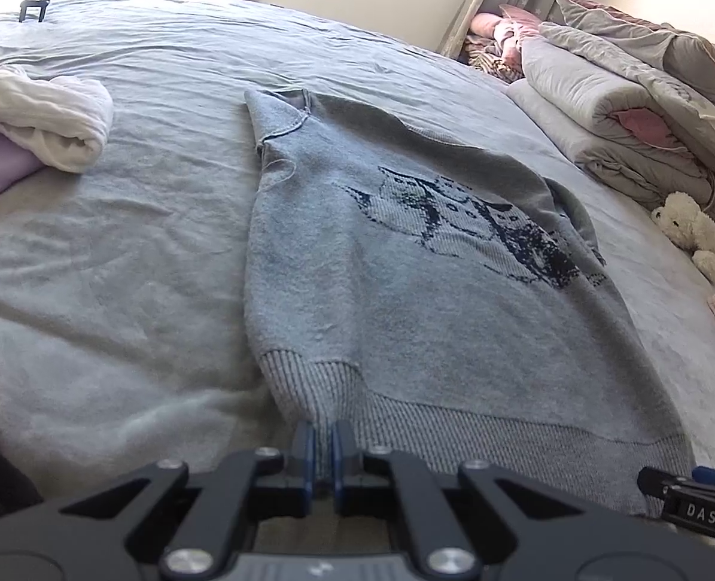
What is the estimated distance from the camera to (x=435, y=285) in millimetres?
322

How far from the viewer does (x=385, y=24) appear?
2.301 metres

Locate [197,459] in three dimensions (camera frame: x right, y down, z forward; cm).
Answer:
(-6.6, 7.0, 16.8)

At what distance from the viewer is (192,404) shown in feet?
0.623

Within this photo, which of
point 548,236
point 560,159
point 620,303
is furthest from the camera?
point 560,159

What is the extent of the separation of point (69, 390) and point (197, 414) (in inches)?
2.45

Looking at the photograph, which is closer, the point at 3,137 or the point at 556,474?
the point at 556,474

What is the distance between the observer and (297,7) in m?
2.265

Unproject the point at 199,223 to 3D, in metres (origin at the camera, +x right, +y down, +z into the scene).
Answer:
(-0.108, -0.048, 0.294)

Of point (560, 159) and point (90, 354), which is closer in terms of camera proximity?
point (90, 354)

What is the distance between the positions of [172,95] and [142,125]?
0.112m

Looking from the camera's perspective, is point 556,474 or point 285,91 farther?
point 285,91

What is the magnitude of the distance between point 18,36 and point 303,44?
61.8 centimetres

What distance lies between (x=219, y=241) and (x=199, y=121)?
0.214 meters

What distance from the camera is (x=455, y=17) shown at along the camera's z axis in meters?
2.215

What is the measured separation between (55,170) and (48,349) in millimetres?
189

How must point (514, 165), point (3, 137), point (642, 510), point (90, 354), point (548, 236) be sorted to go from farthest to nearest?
1. point (514, 165)
2. point (548, 236)
3. point (3, 137)
4. point (642, 510)
5. point (90, 354)

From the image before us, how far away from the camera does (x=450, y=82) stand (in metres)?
1.082

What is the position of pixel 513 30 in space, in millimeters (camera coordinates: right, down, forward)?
(760, -1241, 1782)

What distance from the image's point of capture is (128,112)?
39.7 cm

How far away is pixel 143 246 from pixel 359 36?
4.229 feet

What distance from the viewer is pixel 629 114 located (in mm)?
802

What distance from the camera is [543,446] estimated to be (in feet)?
0.761
